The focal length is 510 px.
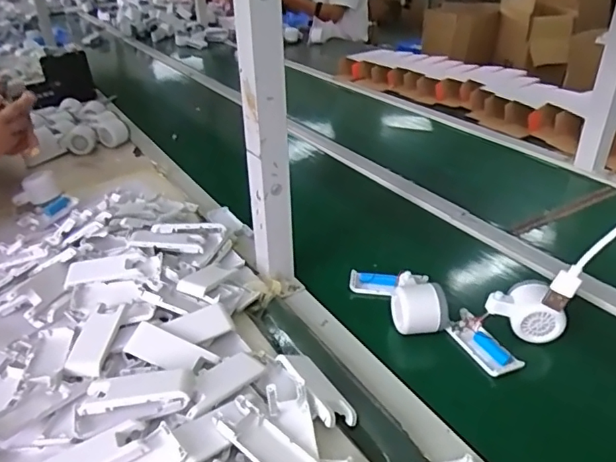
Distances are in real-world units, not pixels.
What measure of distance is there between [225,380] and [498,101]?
1.024m

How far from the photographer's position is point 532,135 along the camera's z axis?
3.808 feet

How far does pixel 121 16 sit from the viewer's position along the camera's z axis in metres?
2.598

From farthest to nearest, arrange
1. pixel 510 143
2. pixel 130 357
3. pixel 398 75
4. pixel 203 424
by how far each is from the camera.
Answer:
pixel 398 75
pixel 510 143
pixel 130 357
pixel 203 424

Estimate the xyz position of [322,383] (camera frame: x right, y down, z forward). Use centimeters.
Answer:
(1.5, 15.8, 53.0)

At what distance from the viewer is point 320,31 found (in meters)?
2.158

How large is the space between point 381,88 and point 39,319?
121.1cm

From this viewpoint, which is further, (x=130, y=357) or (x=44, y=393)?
(x=130, y=357)

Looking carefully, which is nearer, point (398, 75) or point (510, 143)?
point (510, 143)

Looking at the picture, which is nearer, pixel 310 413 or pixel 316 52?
pixel 310 413

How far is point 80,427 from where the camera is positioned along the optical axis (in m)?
0.455

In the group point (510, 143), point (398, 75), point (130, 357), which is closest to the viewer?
point (130, 357)

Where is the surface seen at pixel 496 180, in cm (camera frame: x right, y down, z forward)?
(82.8, -22.3, 228.8)

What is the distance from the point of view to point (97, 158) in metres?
1.134

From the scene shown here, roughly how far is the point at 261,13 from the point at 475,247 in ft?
1.624

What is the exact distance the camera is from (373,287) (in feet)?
2.275

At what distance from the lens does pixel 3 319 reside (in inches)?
25.95

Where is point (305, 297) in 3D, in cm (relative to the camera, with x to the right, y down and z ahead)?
(-0.4, 8.8, 67.7)

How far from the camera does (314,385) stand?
1.702ft

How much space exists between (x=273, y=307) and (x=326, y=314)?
69mm

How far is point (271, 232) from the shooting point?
0.670m

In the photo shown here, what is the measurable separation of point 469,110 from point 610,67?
1.413 ft

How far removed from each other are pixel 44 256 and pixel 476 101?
1.070 metres
